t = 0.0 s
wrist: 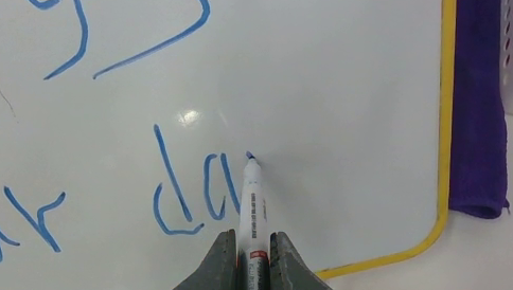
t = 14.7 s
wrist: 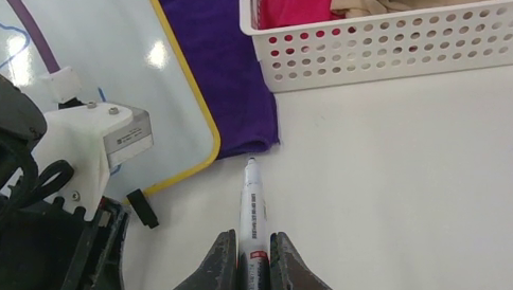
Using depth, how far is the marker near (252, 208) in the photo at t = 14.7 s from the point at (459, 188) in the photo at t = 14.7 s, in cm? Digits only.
27.7

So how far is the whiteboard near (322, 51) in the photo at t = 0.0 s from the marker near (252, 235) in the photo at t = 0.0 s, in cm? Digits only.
10.5

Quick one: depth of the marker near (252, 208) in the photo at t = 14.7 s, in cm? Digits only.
16.6

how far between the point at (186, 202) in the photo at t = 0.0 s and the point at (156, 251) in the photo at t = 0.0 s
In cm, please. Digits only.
3.5

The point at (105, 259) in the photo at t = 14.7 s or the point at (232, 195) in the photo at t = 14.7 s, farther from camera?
point at (232, 195) in the photo at t = 14.7 s

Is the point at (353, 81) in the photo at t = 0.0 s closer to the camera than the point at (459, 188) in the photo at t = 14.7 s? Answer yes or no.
Yes

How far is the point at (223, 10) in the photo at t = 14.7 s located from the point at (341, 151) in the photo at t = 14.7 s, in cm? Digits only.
27.0

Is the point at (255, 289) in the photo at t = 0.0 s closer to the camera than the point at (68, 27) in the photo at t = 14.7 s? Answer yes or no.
Yes

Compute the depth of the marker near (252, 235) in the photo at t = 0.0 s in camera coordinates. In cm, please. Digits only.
13.6

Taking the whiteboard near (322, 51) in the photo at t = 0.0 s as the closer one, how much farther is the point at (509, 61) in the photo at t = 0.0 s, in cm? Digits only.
11.0

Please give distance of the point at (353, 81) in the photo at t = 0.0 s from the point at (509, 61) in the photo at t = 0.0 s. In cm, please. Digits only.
16.6

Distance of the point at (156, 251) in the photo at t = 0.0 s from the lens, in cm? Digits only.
24.2

